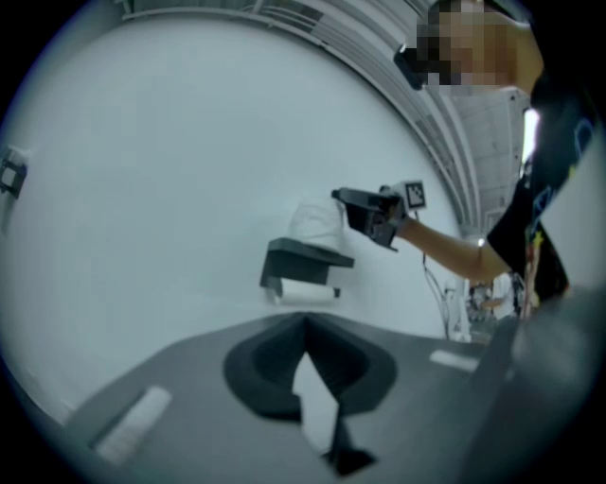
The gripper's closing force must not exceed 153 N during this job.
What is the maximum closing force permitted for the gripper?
The maximum permitted closing force is 153 N.

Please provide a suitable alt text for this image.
A fisheye view shows a person using a dark hand-held device near a pale, crumpled object on a white surface.

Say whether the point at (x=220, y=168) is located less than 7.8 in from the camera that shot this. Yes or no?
No.

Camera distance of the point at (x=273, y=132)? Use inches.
13.3 in.

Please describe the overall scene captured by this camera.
A wide-angle camera looks over a large pale surface, with dark gripper parts in the foreground. Near the centre are a pale, crumpled object and a dark item with a white cylindrical part. On the right, a person in dark clothing with a blurred face holds a dark device bearing a black-and-white square marker.

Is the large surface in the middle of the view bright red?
No, the large surface is white or pale grey.

